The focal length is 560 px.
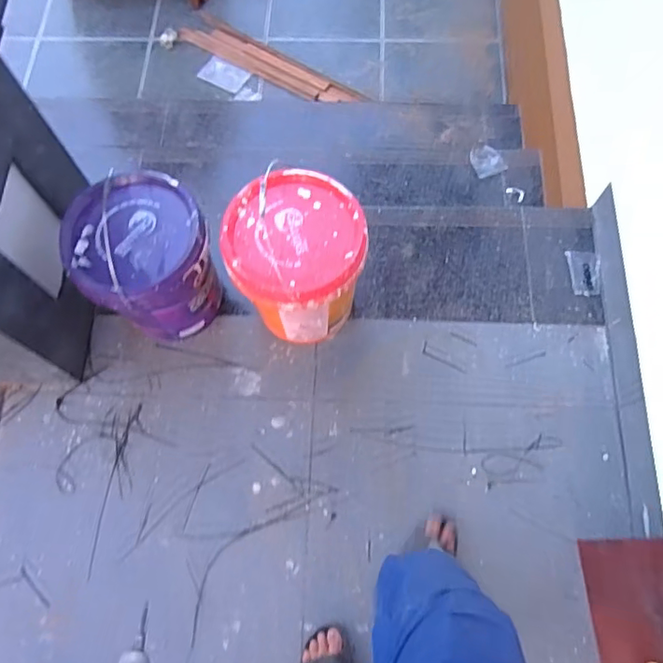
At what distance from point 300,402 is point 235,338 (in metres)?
0.242

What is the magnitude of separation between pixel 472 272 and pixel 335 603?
35.36 inches

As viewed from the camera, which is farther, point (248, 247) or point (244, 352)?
point (244, 352)

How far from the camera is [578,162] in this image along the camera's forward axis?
5.527 feet

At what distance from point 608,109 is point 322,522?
1.361 metres

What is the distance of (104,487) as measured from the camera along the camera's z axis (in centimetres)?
134.9

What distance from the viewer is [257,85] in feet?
7.567

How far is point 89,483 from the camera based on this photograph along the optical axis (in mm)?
1353

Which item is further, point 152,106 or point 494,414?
point 152,106

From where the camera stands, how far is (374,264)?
1.543m

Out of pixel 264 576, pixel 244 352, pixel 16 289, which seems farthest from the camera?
pixel 244 352

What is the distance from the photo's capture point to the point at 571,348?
144.0 cm

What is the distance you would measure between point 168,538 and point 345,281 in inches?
28.65

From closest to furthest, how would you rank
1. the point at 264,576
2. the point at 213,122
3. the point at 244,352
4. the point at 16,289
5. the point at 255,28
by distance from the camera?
1. the point at 16,289
2. the point at 264,576
3. the point at 244,352
4. the point at 213,122
5. the point at 255,28

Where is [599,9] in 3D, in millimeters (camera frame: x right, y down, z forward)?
(793, -950, 1656)

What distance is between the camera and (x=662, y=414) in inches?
47.41

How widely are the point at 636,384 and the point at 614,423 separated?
109mm

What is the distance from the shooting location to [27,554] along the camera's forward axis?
129.6 centimetres

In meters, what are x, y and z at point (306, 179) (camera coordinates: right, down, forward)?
(-0.054, -0.332, 1.225)

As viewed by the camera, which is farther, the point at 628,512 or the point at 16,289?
the point at 628,512

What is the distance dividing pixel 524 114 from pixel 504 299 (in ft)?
2.950

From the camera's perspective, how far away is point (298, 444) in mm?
1382

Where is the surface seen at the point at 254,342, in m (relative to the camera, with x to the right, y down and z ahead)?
(-0.202, 0.028, 1.469)
